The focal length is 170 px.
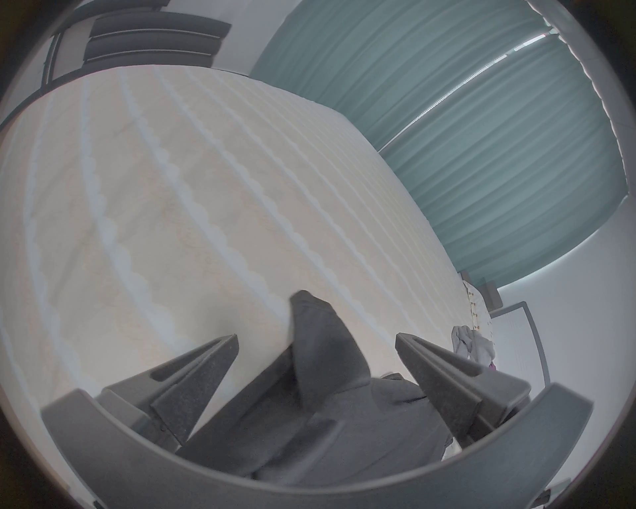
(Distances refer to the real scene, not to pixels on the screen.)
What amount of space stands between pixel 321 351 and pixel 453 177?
4.943 ft

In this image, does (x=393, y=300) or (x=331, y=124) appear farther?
(x=331, y=124)

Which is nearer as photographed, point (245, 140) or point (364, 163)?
point (245, 140)

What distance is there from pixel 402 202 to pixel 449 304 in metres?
0.456

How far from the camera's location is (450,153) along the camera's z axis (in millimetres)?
943

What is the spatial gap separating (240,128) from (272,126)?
8.9 centimetres

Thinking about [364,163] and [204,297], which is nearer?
[204,297]

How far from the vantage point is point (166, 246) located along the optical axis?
10.9 cm

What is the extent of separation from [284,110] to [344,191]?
29.2 cm

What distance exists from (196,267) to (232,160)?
146 millimetres

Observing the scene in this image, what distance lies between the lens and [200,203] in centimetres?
14.1

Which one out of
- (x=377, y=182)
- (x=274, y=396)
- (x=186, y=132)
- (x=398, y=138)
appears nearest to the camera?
(x=274, y=396)

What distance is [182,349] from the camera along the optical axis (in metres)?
0.089

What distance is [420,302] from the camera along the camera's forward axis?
35.1cm

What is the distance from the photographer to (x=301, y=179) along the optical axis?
0.850 ft

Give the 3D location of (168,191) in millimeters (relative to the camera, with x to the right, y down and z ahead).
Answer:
(-138, -59, 123)

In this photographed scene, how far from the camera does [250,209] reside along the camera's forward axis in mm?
175

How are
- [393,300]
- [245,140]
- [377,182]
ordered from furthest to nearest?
[377,182]
[393,300]
[245,140]

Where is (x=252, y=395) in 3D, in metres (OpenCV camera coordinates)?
(-0.045, 0.099, 0.096)

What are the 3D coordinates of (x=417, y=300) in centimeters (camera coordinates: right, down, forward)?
(22.2, 10.3, 34.2)

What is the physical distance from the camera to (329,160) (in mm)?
366

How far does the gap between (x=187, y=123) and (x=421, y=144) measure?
143.4 centimetres

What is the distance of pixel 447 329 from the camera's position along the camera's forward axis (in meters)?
0.420
